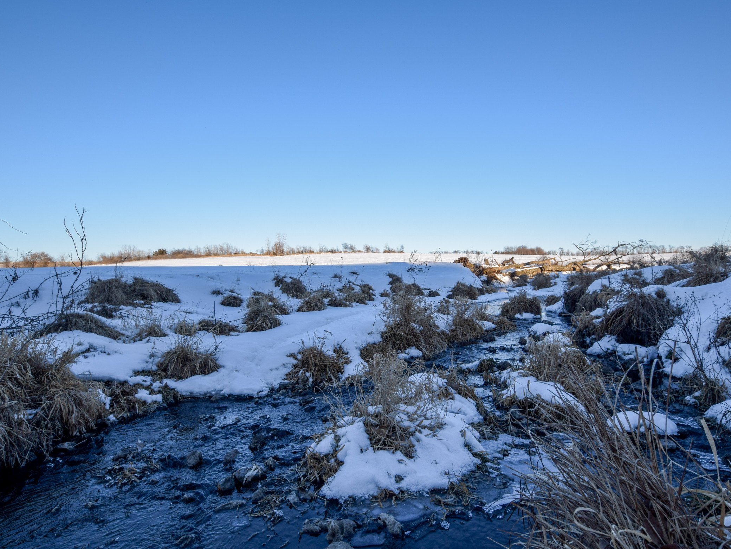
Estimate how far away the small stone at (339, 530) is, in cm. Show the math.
Opposite edges: (327, 527), (356, 527)
Real span ≈ 23.3 cm
Span in the image = 356 - 327 = 29 px
Focal length ≈ 400 px
Distance = focal length · real span / span in the image = 400 · 23.3 / 29 = 321.4 cm
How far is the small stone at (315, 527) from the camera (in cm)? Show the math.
Opposite edges: (302, 526), (327, 528)
Real span ≈ 21.2 cm
Span in the image = √((327 - 302)² + (528 - 526)²) = 25 px
Distance = focal length · real span / span in the image = 400 · 21.2 / 25 = 339.2 cm
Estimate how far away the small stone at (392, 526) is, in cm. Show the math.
Opposite edges: (381, 513), (401, 536)
Real span ≈ 24.7 cm
Span in the image = √((401 - 381)² + (536 - 513)²) = 30 px
Distance = focal length · real span / span in the image = 400 · 24.7 / 30 = 329.3 cm
